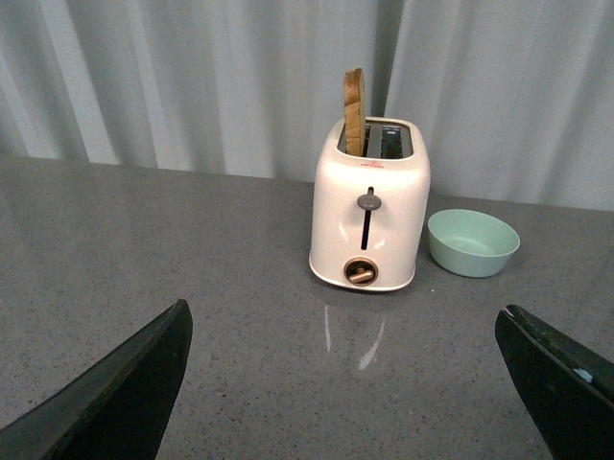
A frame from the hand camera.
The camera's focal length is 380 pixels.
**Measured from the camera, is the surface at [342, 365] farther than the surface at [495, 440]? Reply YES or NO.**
YES

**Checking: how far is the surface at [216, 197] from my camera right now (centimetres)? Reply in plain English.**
The estimated depth of the surface at [216, 197] from the camera is 69.4 centimeters.

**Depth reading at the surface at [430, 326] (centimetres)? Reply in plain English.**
Along the camera's viewing axis, the surface at [430, 326] is 42.6 centimeters out.

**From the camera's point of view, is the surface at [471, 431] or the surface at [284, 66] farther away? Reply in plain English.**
As for the surface at [284, 66] and the surface at [471, 431], the farther away is the surface at [284, 66].

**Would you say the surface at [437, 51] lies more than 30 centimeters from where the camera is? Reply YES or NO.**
YES

